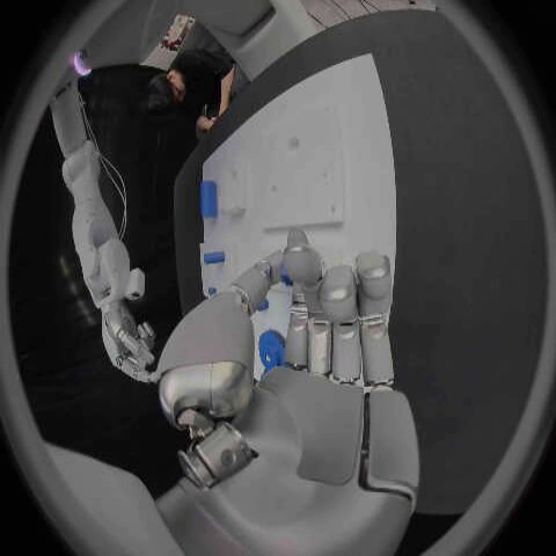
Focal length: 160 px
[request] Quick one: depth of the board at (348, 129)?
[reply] I'd estimate 12.4 cm.
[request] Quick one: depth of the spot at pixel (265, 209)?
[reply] I'd estimate 20.0 cm.
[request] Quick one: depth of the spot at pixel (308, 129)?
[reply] I'd estimate 14.3 cm.
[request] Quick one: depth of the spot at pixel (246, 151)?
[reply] I'd estimate 22.1 cm.
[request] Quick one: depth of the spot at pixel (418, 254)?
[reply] I'd estimate 10.5 cm.
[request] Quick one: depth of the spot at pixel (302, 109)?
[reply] I'd estimate 14.4 cm.
